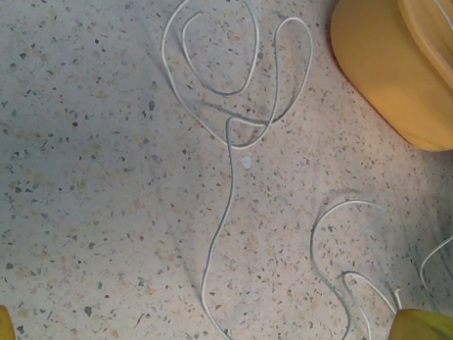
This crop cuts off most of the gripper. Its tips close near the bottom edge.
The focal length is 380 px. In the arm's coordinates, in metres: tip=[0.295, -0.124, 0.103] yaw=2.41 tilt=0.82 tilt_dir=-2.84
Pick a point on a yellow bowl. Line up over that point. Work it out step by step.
Yellow bowl: at (410, 63)
Where the gripper would land: (102, 300)
Error right in the image ~ 0.159 m
Error up in the image ~ 0.134 m
Image right, in the arm's axes = (cos(yaw), sin(yaw)) = (cos(2.41), sin(2.41)) = (-0.744, 0.668)
Image up, in the arm's axes = (-sin(yaw), cos(yaw)) = (-0.668, -0.744)
Move = error right * image right + error up * image up = 0.159 * (-0.744, 0.668) + 0.134 * (-0.668, -0.744) = (-0.208, 0.007) m
New position = tip + move = (0.295, -0.124) + (-0.208, 0.007) = (0.087, -0.117) m
Length of the move = sqrt((-0.208)**2 + 0.007**2) = 0.208 m
Lined up already (within 0.02 m)? 0.208 >= 0.02, so no
